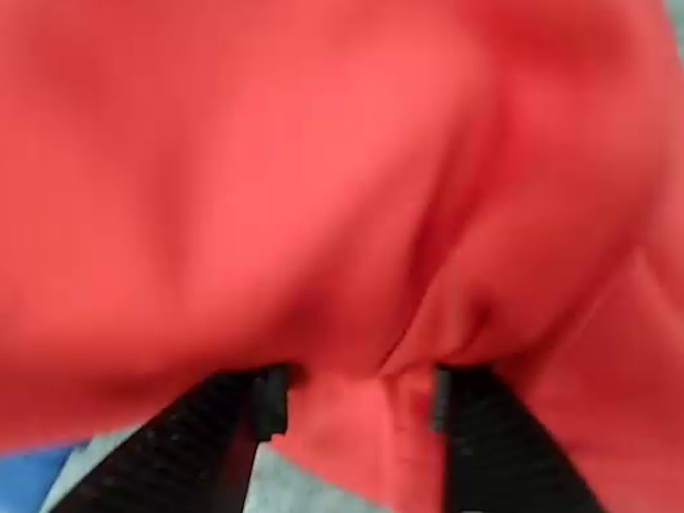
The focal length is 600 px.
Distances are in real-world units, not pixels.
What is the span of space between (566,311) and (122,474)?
3.12 inches

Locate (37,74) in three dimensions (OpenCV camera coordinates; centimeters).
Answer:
(-5.5, -3.3, 10.6)

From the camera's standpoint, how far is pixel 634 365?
11.1cm

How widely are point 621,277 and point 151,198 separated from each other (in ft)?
0.281

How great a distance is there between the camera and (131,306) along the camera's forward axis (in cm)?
11.1

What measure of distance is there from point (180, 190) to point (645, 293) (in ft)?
0.279

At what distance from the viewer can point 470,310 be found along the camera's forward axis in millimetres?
109

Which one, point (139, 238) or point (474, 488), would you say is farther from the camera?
point (139, 238)

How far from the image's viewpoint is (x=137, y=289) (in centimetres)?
11.1

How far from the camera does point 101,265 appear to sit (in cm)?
11.1

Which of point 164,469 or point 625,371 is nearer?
point 164,469

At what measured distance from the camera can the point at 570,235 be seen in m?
0.104

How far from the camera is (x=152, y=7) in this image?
0.104 m

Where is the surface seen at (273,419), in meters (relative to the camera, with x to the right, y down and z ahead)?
(-0.013, 0.031, 0.112)

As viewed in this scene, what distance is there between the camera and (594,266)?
4.16 inches

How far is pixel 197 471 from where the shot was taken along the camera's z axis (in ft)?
0.292

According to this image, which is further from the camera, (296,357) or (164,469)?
(296,357)

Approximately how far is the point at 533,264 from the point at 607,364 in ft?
0.081

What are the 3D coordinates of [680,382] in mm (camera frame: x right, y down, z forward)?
(60, 23, 111)

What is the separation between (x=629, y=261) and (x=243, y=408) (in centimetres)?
7.2
